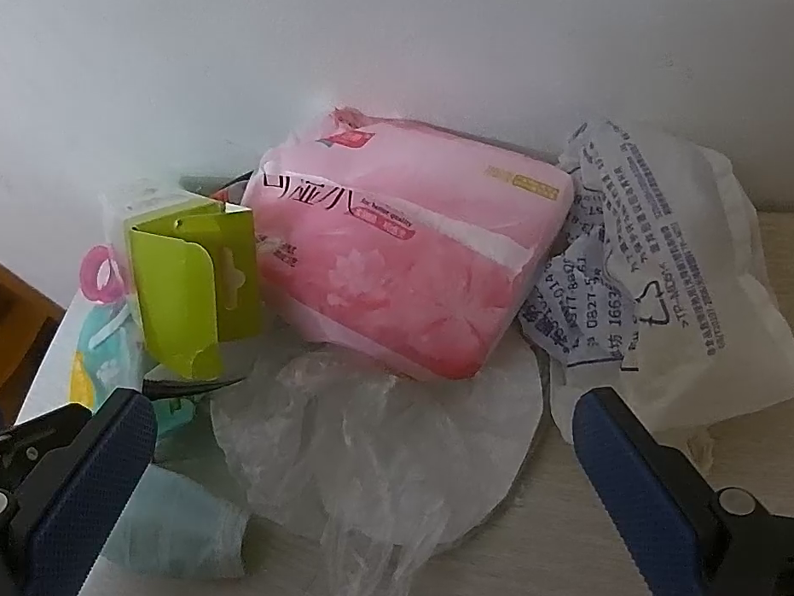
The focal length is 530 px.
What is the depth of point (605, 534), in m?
0.16
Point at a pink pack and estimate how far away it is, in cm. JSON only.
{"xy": [401, 237], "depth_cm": 20.1}
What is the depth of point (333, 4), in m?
0.22
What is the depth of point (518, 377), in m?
0.22
